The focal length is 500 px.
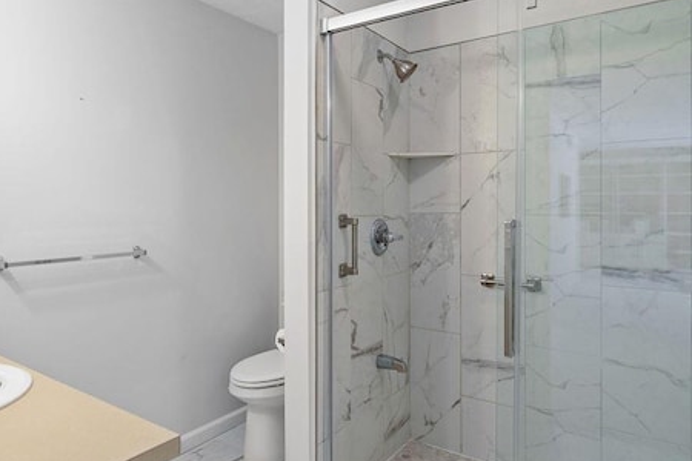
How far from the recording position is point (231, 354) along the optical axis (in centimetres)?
283

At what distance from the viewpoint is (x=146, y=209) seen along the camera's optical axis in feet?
7.69

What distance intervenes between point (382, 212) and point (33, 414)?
1.71 metres

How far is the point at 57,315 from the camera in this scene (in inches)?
78.7

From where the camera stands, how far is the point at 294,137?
1.98 meters

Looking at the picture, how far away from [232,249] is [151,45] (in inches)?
44.8

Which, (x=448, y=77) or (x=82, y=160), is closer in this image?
(x=82, y=160)

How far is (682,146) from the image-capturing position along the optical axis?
1.59 metres

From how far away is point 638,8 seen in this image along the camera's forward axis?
1609 mm

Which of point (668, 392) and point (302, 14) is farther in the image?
point (302, 14)

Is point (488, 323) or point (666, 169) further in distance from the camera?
point (488, 323)

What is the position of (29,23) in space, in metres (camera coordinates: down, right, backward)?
(-0.80, -1.23, -1.88)

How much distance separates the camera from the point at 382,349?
2490 mm

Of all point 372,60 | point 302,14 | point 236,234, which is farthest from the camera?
point 236,234

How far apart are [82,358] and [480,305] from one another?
1.86 m

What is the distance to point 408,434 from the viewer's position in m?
2.73

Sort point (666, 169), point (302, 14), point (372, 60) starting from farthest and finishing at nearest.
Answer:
point (372, 60) > point (302, 14) > point (666, 169)

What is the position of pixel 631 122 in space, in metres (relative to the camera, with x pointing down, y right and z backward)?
(-0.34, 0.89, -1.64)

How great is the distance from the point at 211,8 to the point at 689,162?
2270mm

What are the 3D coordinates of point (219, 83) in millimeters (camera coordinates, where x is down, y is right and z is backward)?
(-800, -696, -2707)

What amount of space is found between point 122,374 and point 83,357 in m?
0.22

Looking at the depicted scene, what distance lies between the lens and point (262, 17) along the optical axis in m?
2.83

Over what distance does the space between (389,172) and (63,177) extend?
1.47 m
